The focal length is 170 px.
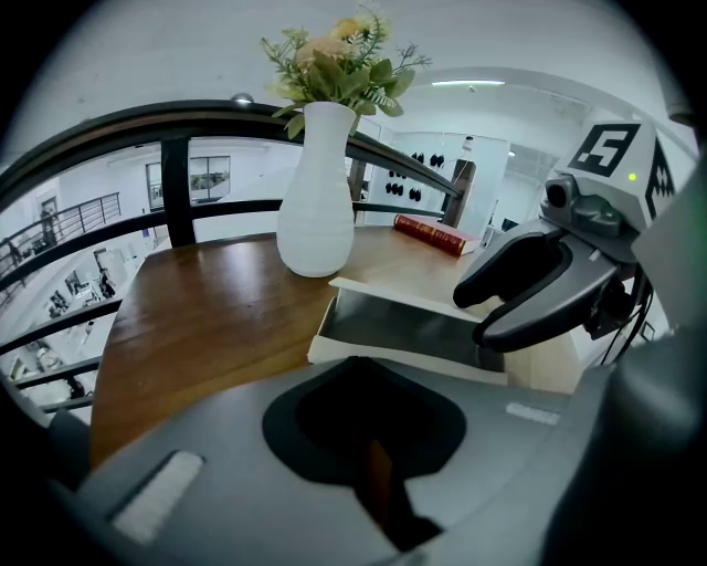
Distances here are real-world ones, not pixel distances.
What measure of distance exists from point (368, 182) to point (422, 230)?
4.03 m

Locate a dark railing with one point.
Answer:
(178, 123)

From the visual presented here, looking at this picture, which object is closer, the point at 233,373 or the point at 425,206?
the point at 233,373

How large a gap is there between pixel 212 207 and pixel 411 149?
4131 millimetres

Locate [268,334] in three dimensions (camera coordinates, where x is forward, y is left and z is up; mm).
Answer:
(130, 75, -47)

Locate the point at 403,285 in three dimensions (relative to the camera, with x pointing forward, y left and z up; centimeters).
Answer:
(24.2, -7.1, -0.9)

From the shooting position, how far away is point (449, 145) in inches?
97.23

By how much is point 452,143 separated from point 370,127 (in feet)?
5.66

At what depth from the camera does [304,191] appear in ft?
0.53

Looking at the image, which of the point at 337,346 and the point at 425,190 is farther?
the point at 425,190

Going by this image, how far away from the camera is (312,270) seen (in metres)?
0.20

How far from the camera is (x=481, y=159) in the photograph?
7.134 feet

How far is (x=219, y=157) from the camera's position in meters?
3.08

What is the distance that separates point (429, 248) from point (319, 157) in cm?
38.6

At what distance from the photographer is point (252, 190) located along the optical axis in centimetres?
149.3

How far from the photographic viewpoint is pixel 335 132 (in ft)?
0.47

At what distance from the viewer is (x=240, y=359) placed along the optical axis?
0.10 metres
